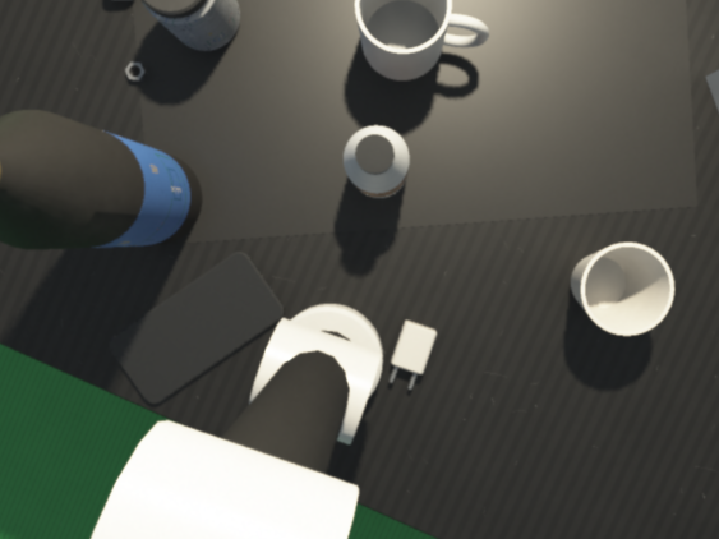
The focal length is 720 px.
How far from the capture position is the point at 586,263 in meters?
0.61

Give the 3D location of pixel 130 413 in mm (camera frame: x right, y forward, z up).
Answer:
(-433, 1394, -273)

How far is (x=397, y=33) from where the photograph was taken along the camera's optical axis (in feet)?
2.20

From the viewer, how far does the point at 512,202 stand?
2.220 feet

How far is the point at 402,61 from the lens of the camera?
0.60m

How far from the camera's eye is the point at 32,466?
140.9 centimetres

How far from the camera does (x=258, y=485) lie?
0.27 metres

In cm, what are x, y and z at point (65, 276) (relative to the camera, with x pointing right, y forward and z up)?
(-28.0, 70.3, -0.7)

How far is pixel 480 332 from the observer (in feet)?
2.25

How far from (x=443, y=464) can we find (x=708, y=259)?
31.8 centimetres

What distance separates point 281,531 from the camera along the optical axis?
25.7 centimetres

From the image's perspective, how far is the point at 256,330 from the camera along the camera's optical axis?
0.69 metres

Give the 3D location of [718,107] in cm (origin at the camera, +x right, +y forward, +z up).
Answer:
(33.7, 65.9, 15.1)
